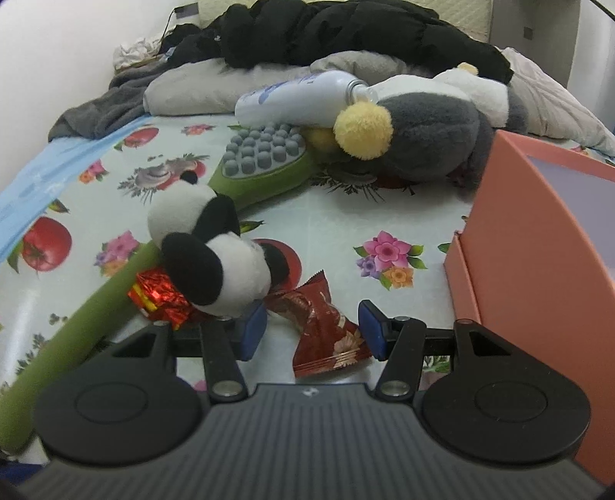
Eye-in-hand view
> Which is at a greater distance from the camera, the spot at pixel (270, 197) or the spot at pixel (334, 102)? Tell me briefly.
The spot at pixel (270, 197), by depth.
> Which is at a greater distance from the camera, the spot at pixel (195, 37) or the spot at pixel (359, 209)? Tell me briefly.
The spot at pixel (195, 37), by depth.
> Which is at a greater distance from the camera, the spot at pixel (445, 162) or the spot at pixel (396, 293)? Tell me briefly.
The spot at pixel (445, 162), by depth.
> Along the viewing direction, how far away is the spot at pixel (274, 312)? No need to be exact. Tell me briefly.
That's 17 centimeters.
> how far away is the spot at pixel (445, 162) from the spot at pixel (396, 293)
No need to be exact. Tell me briefly.
roughly 13 centimeters
